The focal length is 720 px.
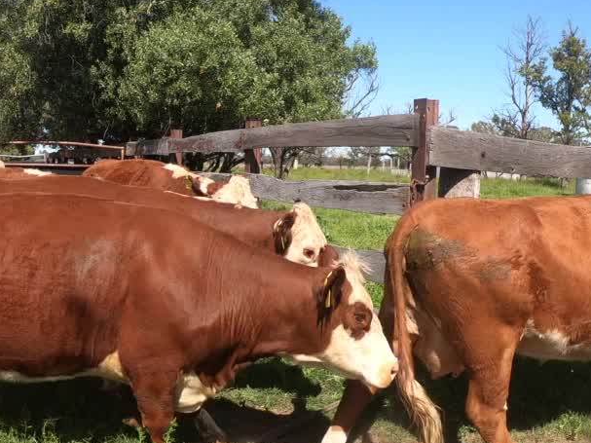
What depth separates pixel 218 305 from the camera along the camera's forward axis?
4.23 m

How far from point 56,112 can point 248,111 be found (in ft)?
14.4

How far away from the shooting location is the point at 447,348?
4391mm

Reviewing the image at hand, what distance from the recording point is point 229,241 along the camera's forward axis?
4.51 m

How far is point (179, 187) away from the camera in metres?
8.42

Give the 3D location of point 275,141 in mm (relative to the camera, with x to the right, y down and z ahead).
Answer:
(-211, -825, 7461)

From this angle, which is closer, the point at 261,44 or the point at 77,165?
the point at 77,165

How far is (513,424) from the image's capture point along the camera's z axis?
16.8 feet

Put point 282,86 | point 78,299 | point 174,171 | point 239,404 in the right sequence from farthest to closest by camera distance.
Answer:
point 282,86 → point 174,171 → point 239,404 → point 78,299

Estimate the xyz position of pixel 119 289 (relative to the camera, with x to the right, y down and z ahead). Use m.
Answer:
(-1.00, 0.39, 4.07)

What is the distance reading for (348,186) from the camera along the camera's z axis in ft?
20.0

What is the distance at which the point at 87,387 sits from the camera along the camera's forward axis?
18.4 ft

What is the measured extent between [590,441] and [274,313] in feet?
7.66

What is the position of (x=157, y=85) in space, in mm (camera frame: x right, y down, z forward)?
(-2649, -2609, 13819)

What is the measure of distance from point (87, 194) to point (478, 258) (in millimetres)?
3706

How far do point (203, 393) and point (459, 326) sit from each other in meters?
1.59

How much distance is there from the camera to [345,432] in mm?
4405

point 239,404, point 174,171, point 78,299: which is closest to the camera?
point 78,299

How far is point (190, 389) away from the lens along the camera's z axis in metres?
4.33

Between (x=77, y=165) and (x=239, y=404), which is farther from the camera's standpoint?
(x=77, y=165)

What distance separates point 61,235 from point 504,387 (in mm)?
2726

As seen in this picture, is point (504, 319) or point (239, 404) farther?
point (239, 404)

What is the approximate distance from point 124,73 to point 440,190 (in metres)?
10.7
